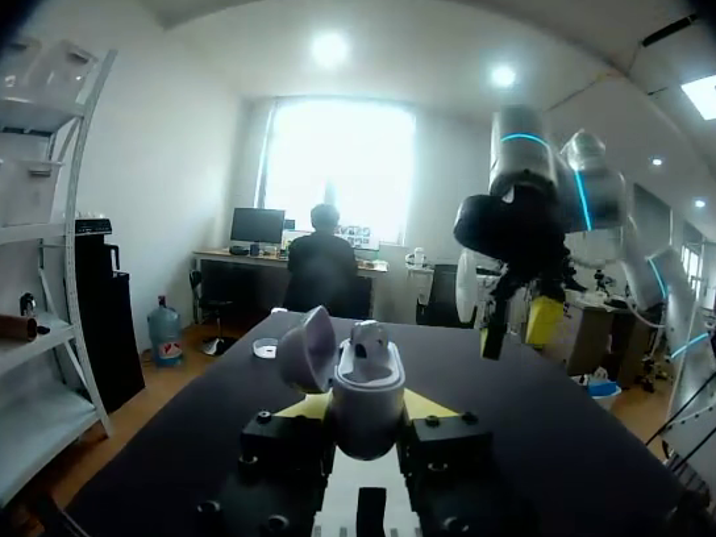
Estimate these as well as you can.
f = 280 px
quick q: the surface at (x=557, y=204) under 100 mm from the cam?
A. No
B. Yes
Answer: A. No
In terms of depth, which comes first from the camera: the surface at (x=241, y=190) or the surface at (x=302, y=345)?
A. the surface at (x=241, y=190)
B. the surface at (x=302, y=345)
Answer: B. the surface at (x=302, y=345)
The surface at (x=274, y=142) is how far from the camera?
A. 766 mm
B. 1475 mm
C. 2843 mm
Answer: C. 2843 mm
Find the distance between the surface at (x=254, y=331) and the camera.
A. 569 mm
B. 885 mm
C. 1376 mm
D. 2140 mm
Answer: A. 569 mm
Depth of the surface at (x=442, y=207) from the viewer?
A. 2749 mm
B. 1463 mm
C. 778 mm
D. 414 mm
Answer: A. 2749 mm
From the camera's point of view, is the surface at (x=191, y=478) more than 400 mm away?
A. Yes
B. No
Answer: B. No
